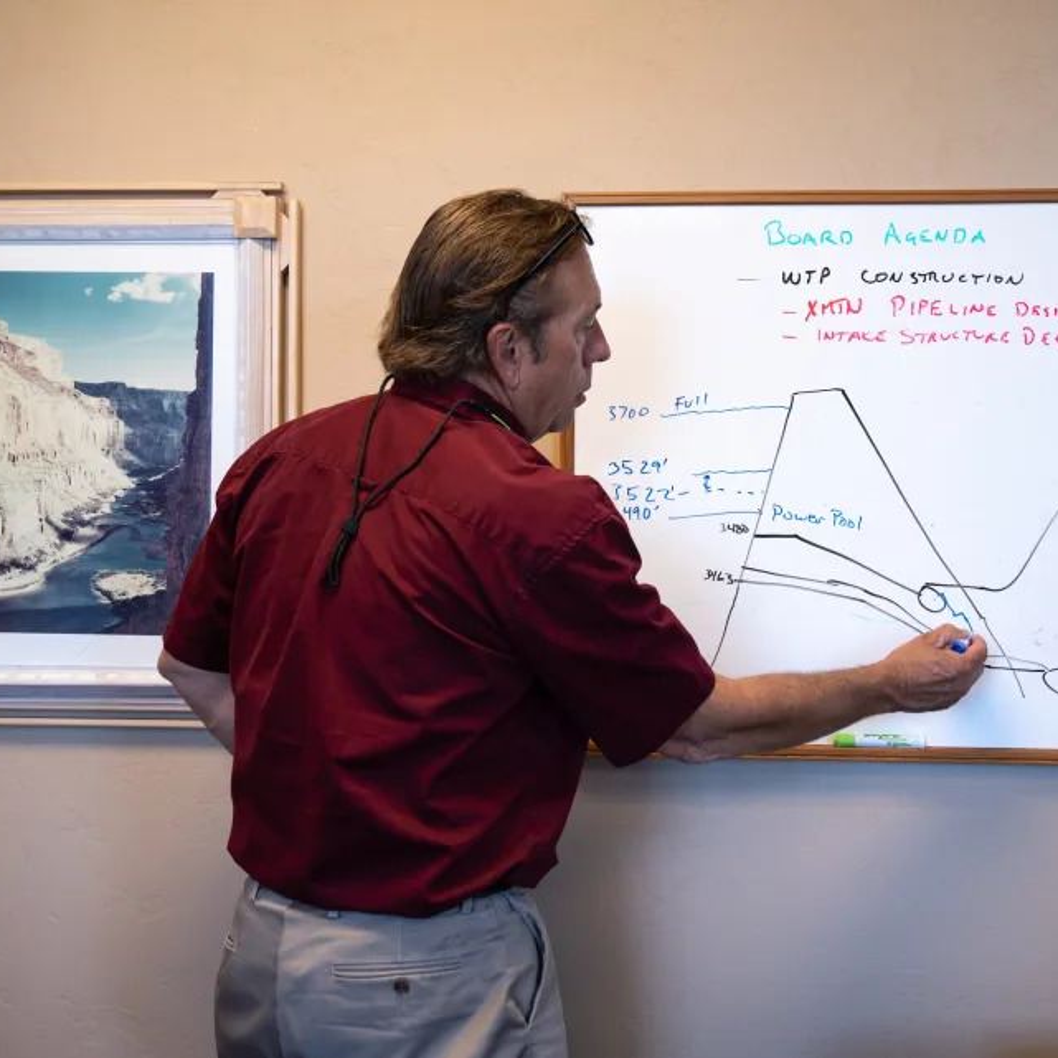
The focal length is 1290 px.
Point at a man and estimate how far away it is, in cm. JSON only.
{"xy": [451, 661], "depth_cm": 143.7}
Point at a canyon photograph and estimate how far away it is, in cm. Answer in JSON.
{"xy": [60, 449], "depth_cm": 201.2}
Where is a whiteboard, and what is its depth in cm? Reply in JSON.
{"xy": [991, 451], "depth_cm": 193.8}
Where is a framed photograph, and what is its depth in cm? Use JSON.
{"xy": [43, 433], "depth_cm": 201.6}
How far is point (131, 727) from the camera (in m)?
2.010
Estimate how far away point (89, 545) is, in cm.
201.0
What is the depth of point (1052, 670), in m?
1.931
